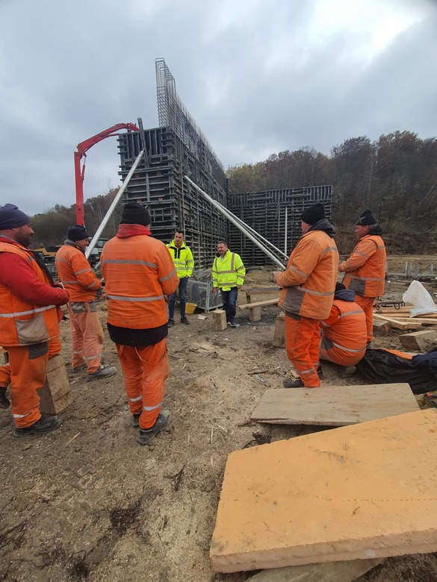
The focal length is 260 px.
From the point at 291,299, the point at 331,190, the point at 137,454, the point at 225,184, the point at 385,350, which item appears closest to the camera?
the point at 137,454

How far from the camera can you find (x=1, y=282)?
2211mm

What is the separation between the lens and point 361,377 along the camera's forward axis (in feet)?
11.3

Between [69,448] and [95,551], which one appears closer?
[95,551]

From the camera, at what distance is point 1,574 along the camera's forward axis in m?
1.42

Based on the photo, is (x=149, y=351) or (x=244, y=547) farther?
(x=149, y=351)

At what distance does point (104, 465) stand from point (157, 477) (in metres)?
0.50

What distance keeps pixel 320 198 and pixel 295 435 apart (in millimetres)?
17461

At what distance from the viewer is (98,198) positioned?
4097 cm

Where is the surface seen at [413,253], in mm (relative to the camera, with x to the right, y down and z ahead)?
(17526, -3391, 23125)

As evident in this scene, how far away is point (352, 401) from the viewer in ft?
8.13

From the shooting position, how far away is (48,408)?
9.05 ft

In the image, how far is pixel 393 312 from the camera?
620 centimetres

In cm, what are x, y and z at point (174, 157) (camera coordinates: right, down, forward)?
(-163, -492, 949)

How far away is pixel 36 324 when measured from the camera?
2340 mm

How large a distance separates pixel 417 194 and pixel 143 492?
3633cm

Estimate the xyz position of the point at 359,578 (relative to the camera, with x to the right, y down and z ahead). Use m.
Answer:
(0.74, 1.50, 1.34)

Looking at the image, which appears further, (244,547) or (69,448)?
(69,448)

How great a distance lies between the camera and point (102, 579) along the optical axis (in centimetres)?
138

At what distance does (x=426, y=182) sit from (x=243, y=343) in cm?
3436

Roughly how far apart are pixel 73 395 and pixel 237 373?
7.07ft

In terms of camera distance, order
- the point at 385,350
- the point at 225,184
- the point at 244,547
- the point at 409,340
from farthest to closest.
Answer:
the point at 225,184, the point at 409,340, the point at 385,350, the point at 244,547

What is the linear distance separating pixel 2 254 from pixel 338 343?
12.0 ft
